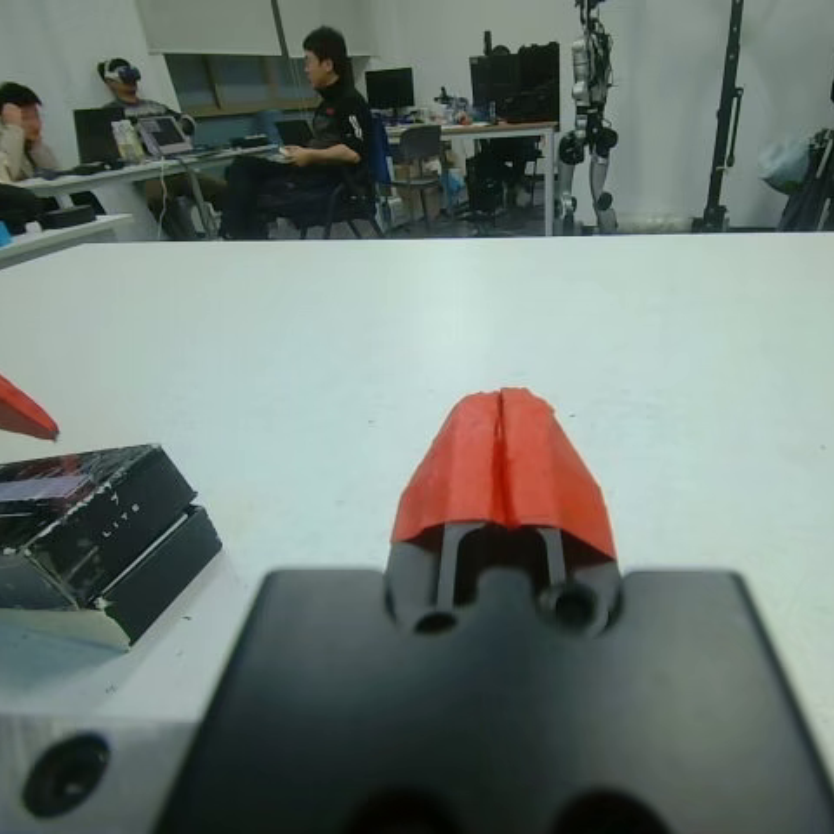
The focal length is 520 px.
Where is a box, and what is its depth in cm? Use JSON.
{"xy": [75, 546], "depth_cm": 15.0}
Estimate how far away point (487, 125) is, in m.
2.594
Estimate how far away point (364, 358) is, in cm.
34.3
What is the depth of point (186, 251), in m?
0.672
